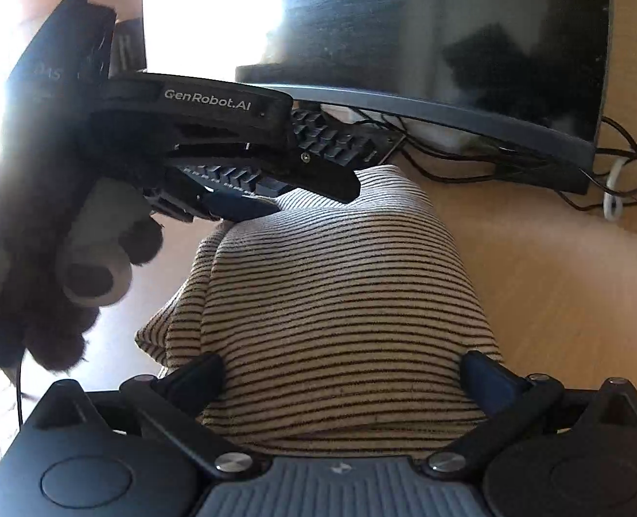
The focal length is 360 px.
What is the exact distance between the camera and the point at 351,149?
304 mm

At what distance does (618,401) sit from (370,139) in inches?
11.58

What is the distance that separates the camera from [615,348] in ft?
0.464

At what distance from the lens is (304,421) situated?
0.338 ft

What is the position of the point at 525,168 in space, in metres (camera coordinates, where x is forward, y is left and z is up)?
(0.294, -0.193, 0.087)

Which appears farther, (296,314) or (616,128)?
(616,128)

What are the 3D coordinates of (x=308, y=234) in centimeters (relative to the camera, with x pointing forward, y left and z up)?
(14.9, 0.4, 1.0)

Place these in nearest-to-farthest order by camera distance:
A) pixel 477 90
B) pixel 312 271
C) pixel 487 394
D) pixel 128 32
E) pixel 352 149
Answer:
pixel 487 394 < pixel 312 271 < pixel 477 90 < pixel 352 149 < pixel 128 32

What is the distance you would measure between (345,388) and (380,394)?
0.011m

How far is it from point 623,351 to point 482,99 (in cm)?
17.0

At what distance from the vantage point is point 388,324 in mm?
114

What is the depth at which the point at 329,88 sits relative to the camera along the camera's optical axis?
0.897 feet

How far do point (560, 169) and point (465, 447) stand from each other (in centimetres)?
31.5

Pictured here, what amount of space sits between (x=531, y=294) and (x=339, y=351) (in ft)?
0.456

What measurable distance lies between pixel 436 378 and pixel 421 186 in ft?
0.750

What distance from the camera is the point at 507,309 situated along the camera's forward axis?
0.584 feet

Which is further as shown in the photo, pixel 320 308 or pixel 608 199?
pixel 608 199

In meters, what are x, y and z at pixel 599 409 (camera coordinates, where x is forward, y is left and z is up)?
(0.062, -0.067, -0.036)

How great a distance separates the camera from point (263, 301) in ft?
0.430

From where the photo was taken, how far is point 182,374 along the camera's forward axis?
0.330ft

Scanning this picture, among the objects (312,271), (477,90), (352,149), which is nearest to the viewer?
(312,271)

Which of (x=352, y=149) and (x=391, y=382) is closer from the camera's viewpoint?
(x=391, y=382)

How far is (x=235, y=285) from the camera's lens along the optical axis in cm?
13.8
